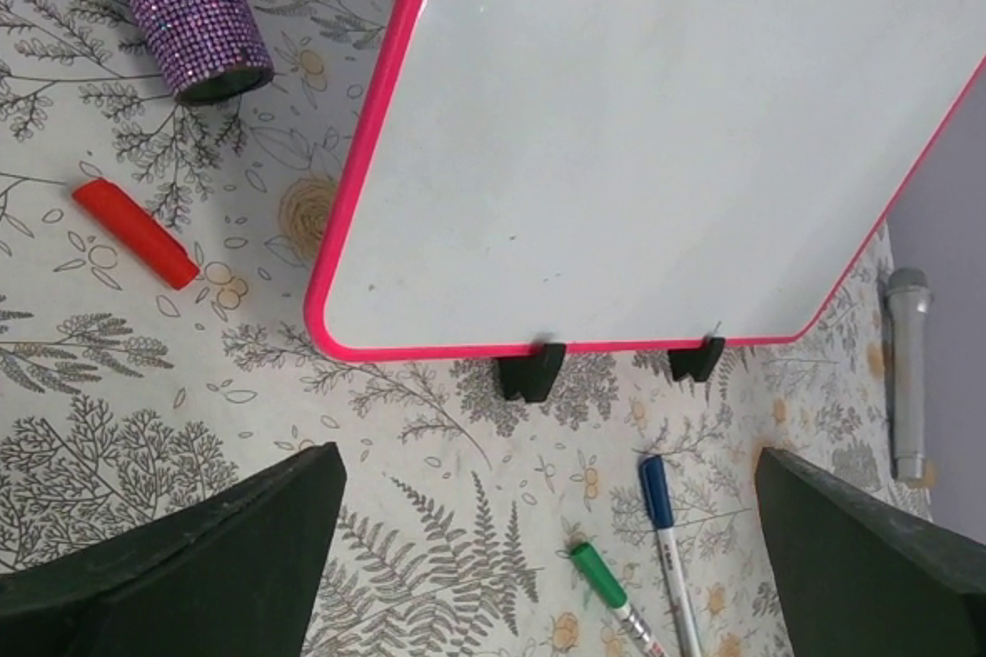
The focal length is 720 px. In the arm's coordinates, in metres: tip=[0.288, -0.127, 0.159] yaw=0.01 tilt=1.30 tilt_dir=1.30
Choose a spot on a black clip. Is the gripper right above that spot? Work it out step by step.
Black clip: at (529, 371)
Going straight down, the gripper lands at: (238, 517)
Error right in the image: about 0.116 m
Error up in the image: about 0.076 m
Image right, in the arm's axes = (cos(yaw), sin(yaw)) = (cos(0.01), sin(0.01)) = (1.000, 0.010)
Image up, in the arm's axes = (-sin(yaw), cos(yaw)) = (-0.010, 1.000)
Move = error right * image right + error up * image up = 0.116 * (1.000, 0.010) + 0.076 * (-0.010, 1.000) = (0.115, 0.077) m
Goal = tip + move = (0.288, -0.127) + (0.115, 0.077) = (0.403, -0.050) m
Length of the move = sqrt(0.115^2 + 0.077^2) = 0.138 m
Lined up (within 0.02 m)? 0.138 >= 0.02, so no
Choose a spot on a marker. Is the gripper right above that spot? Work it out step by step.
Marker: at (589, 562)
Going straight down, the gripper lands at: (238, 517)
Error right in the image: about 0.177 m
Error up in the image: about -0.007 m
Image right, in the arm's axes = (cos(yaw), sin(yaw)) = (cos(0.01), sin(0.01)) = (1.000, 0.010)
Image up, in the arm's axes = (-sin(yaw), cos(yaw)) = (-0.010, 1.000)
Move = error right * image right + error up * image up = 0.177 * (1.000, 0.010) + (-0.007) * (-0.010, 1.000) = (0.177, -0.005) m
Goal = tip + move = (0.288, -0.127) + (0.177, -0.005) = (0.465, -0.132) m
Length of the move = sqrt(0.177^2 + (-0.005)^2) = 0.177 m
Lined up (within 0.02 m)? 0.177 >= 0.02, so no
